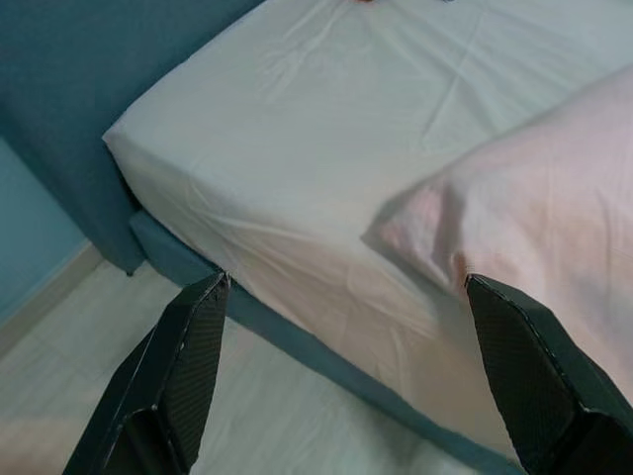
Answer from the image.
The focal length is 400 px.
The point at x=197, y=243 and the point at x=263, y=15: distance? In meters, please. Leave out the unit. 0.484
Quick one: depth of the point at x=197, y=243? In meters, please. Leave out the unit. 0.555
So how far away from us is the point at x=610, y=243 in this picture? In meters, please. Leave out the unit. 0.275
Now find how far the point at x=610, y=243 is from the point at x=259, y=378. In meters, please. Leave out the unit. 0.607
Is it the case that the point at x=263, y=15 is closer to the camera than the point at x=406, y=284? no
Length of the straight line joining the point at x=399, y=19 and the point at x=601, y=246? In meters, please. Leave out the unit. 0.644
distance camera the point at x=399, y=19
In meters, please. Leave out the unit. 0.766
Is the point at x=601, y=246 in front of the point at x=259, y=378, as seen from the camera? yes
